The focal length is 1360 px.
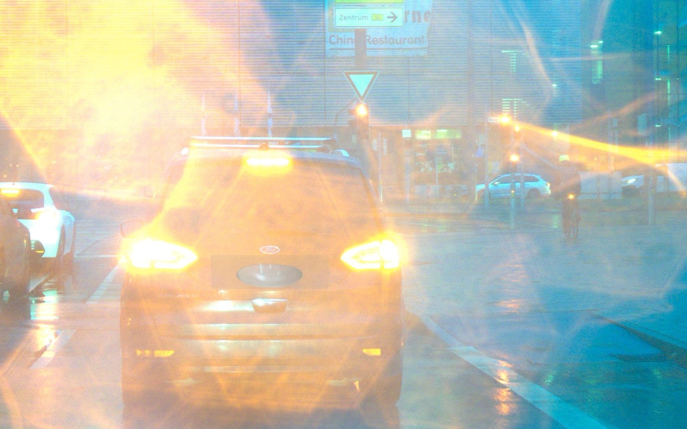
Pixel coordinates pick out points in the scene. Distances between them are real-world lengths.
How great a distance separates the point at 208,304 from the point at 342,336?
2.70 ft

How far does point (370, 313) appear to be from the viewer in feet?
26.8

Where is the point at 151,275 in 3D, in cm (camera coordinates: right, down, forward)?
(-114, 36, 808)

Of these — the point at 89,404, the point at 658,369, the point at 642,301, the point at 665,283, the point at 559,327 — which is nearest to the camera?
the point at 89,404

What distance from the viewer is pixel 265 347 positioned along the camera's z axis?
8.01 m

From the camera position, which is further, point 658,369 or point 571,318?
point 571,318

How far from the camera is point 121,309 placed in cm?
806

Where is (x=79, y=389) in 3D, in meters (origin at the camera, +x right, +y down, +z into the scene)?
(-1.54, 1.02, 7.97)

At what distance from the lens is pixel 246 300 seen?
8109 mm

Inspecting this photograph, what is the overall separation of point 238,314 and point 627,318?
7057 mm

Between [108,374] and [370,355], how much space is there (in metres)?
1.55

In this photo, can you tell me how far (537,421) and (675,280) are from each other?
31.3ft

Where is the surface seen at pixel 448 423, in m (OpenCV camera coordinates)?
(0.63, 1.24, 8.15)

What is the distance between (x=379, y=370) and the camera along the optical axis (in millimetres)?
8183

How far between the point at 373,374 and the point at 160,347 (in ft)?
4.20

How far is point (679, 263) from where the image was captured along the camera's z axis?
20261 mm

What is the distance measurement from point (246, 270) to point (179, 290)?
0.41m

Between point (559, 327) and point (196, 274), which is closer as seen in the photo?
point (196, 274)

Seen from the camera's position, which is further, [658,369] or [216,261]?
[658,369]

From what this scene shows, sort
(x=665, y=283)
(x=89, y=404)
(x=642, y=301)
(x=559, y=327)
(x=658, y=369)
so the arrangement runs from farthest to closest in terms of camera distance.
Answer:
(x=665, y=283)
(x=642, y=301)
(x=559, y=327)
(x=658, y=369)
(x=89, y=404)

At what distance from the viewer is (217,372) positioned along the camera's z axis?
803 centimetres

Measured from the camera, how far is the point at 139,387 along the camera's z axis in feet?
26.4

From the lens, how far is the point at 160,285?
8.10 meters
